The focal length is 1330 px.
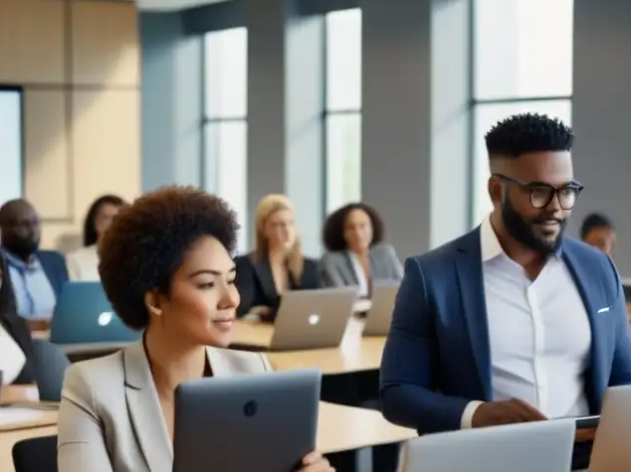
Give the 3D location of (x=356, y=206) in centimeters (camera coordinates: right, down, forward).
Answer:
(24, -17, 766)

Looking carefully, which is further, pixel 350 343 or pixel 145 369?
pixel 350 343

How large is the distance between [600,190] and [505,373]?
19.5 feet

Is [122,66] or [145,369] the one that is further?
[122,66]

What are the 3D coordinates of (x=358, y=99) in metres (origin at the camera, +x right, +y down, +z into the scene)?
(0.36, -1.12, 11.02)

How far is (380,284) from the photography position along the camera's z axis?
654 centimetres

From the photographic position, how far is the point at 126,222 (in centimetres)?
245

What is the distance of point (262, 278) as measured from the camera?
6.79 meters

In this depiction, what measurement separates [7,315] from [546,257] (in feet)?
6.41

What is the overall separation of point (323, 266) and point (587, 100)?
8.12ft

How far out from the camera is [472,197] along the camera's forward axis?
10.2 m

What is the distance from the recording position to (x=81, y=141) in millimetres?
11395

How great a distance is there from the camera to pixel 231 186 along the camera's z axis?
13000mm

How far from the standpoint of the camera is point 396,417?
3.02m

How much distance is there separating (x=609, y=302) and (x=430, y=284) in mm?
412

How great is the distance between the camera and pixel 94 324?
5893 millimetres

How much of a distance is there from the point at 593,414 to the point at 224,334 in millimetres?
975

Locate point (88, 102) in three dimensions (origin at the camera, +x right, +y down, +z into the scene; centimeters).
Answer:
(-194, -114, 1143)

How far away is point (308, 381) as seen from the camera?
2220mm

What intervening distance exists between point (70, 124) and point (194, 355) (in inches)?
360

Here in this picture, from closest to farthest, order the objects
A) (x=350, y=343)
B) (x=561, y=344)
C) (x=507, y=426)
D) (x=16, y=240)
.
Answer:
(x=507, y=426)
(x=561, y=344)
(x=350, y=343)
(x=16, y=240)

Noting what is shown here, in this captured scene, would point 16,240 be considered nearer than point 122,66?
Yes

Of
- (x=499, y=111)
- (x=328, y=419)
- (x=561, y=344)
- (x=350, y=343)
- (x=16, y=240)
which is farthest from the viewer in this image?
(x=499, y=111)
